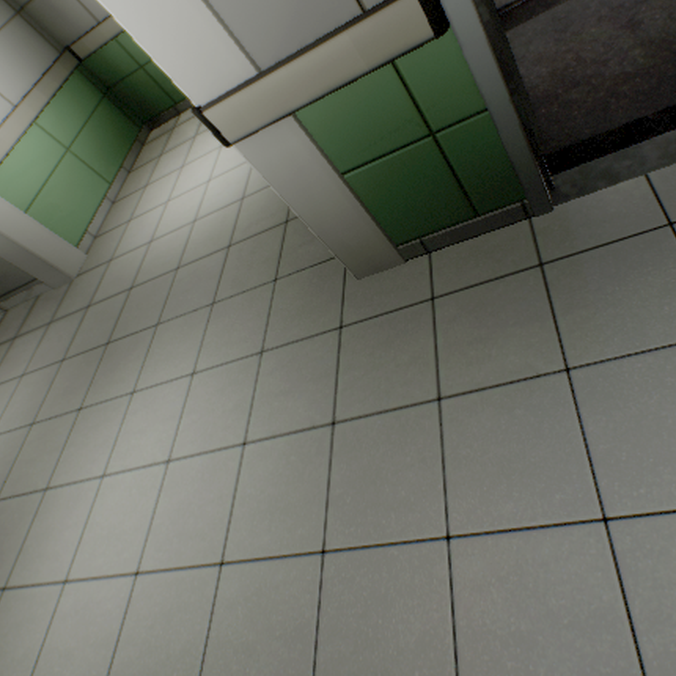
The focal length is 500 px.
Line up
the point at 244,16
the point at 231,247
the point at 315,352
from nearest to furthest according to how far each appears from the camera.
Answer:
the point at 244,16 < the point at 315,352 < the point at 231,247

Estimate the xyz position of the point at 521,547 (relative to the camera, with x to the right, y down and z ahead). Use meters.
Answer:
(0.57, 0.64, 1.60)

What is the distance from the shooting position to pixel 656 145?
6.50 ft

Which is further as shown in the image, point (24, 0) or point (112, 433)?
point (24, 0)

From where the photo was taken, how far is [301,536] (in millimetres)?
2077

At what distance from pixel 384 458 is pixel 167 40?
1692 mm

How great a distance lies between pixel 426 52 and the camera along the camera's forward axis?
1.61 m

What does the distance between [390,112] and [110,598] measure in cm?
242

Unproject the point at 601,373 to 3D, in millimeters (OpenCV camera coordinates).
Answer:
(914, 116, 1690)

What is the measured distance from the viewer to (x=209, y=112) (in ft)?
5.99

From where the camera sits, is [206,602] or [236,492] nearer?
[206,602]

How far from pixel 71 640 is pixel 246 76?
8.23 ft

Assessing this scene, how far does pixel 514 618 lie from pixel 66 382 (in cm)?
336

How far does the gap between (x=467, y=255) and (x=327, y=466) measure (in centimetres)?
112

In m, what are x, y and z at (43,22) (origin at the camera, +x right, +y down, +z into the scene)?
(-2.97, -3.22, 5.03)

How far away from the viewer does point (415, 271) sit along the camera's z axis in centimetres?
242

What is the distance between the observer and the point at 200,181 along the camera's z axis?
443 centimetres

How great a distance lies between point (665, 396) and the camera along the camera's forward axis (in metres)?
1.54

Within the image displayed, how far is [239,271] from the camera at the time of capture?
331 cm

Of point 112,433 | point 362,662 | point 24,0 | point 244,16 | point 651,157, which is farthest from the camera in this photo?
point 24,0

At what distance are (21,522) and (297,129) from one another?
2793 mm

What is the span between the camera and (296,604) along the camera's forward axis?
6.41 ft

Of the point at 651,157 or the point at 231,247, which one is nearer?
the point at 651,157
